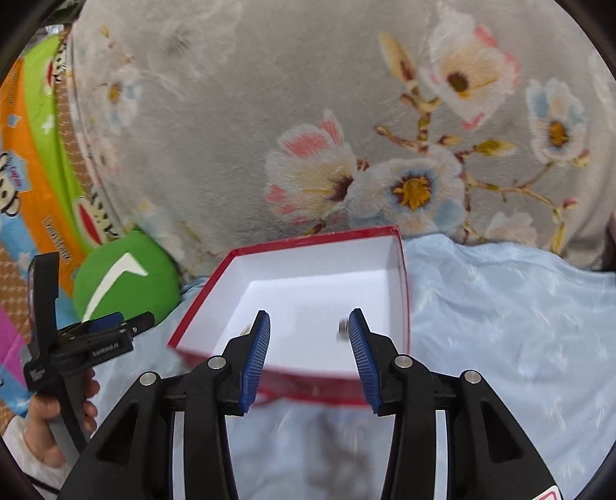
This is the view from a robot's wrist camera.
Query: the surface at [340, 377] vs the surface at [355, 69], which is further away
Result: The surface at [355, 69]
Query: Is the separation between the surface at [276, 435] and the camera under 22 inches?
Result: Yep
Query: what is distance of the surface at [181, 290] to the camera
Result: 23.9 inches
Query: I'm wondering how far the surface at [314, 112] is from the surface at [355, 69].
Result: 3.6 inches
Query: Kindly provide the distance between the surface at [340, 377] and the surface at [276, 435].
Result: 5.2 inches
